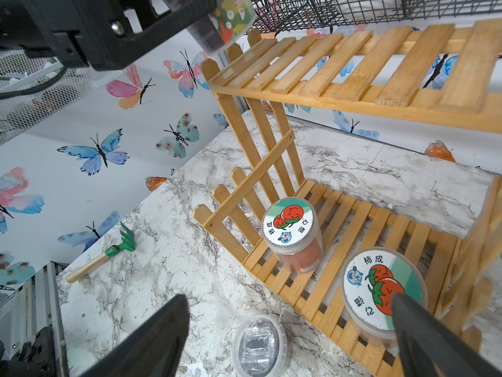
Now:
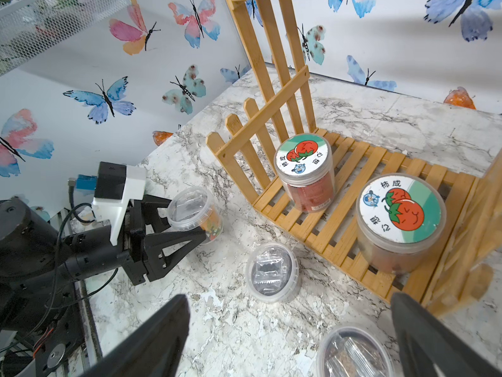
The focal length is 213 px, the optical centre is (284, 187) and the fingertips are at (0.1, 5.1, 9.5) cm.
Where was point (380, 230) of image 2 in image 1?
[364, 314]
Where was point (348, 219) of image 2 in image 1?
[337, 281]
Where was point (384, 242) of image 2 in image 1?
[368, 327]
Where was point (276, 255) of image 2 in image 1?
[264, 329]
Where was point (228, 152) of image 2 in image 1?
[215, 221]
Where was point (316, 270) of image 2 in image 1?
[306, 338]
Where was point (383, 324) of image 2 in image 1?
out of view
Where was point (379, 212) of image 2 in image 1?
[363, 292]
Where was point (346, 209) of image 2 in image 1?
[334, 270]
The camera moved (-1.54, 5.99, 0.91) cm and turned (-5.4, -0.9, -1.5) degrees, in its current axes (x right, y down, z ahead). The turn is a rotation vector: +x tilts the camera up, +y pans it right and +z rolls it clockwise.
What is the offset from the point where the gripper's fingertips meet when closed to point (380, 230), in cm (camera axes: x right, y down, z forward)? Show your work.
In image 1: (364, 314)
Lens distortion: small, but non-square pixels can throw off triangulation
Depth: about 21.2 cm
Right of the camera: about 9.5 cm
Down from the camera: about 4.1 cm
Offset = (right, down, depth) - fingertips = (9.5, 4.1, 21.2) - (0.1, 5.1, 9.5) = (9.4, -1.0, 11.7) cm
Would closing now pinch that exact spot? no
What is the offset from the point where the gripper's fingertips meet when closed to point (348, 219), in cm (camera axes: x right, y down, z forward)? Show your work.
In image 1: (337, 281)
Lens distortion: small, but non-square pixels can throw off triangulation
Depth: about 33.1 cm
Right of the camera: about 10.0 cm
Down from the camera: about 4.7 cm
Offset = (right, down, depth) - fingertips = (10.0, 4.7, 33.1) - (0.1, 5.1, 9.5) = (9.9, -0.4, 23.6) cm
Would closing now pinch that exact spot? no
